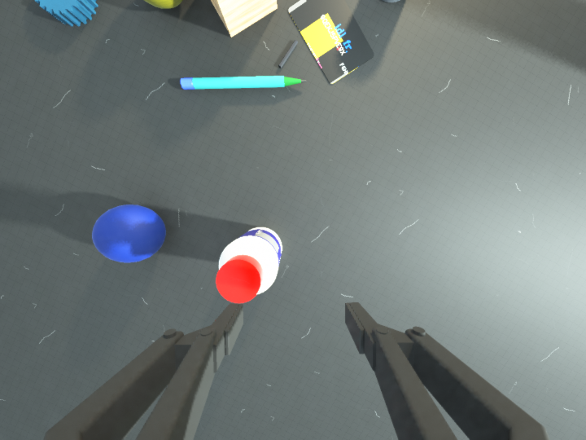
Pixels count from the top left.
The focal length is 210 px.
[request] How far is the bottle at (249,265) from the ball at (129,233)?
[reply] 12.4 centimetres
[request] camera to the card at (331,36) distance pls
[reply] The depth is 21.3 centimetres.
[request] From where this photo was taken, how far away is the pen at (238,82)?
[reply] Its depth is about 20.9 centimetres.
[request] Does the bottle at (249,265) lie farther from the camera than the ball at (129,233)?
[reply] Nope.
